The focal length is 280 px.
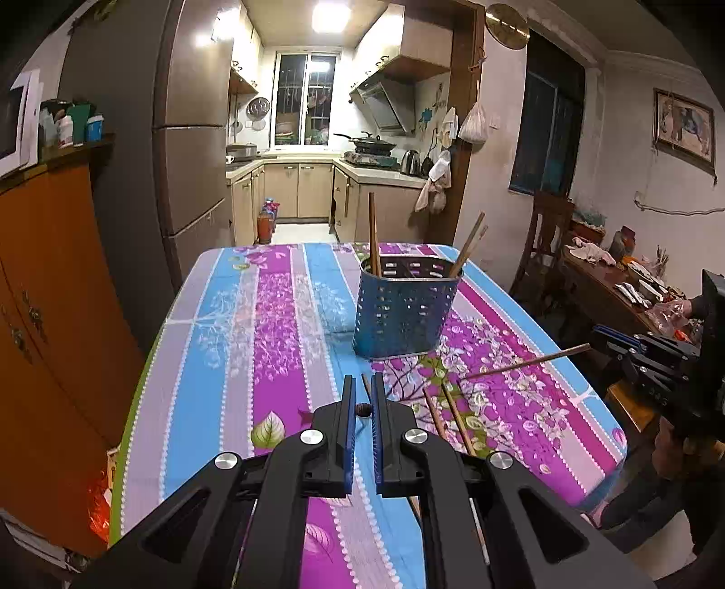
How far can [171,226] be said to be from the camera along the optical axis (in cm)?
70.6

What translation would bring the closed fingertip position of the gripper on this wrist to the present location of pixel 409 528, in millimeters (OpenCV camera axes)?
(51, 196, 93)

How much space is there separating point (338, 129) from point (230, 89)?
1.49 meters

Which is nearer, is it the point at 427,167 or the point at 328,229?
the point at 427,167

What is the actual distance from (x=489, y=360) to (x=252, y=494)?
0.47m

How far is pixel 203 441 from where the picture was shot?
0.907 feet

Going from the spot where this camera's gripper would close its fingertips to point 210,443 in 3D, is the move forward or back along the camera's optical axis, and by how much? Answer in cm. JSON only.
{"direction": "forward", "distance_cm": 14.6}

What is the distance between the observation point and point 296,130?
9.832ft

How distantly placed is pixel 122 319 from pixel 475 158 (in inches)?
75.55

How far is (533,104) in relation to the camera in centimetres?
126.1

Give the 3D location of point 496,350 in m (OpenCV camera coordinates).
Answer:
(0.251, 0.077, 0.474)

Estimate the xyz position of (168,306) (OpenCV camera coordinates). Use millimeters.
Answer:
(-703, -6, 843)

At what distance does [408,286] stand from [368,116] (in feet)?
10.90

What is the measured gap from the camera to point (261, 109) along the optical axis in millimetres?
2596

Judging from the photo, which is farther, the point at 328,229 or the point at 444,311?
the point at 328,229

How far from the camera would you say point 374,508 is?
24.3cm

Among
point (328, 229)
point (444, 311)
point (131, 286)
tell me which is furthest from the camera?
point (328, 229)

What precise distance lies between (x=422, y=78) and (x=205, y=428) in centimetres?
250.8

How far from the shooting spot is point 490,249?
1.80 metres

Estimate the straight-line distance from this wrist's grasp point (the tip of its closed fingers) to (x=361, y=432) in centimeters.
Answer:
22.2

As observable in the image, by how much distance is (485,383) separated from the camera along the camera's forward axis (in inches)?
15.94

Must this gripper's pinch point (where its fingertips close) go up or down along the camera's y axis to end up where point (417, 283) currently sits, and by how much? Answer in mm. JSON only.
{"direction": "up", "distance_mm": 68}

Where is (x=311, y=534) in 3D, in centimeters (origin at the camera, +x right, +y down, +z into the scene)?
(-5.1, 22.8, 21.1)

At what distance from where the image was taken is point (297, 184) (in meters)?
2.89

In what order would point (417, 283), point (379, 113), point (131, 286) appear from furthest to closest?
point (379, 113), point (131, 286), point (417, 283)

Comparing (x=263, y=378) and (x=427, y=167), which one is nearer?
(x=263, y=378)

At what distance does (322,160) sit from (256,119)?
107.6cm
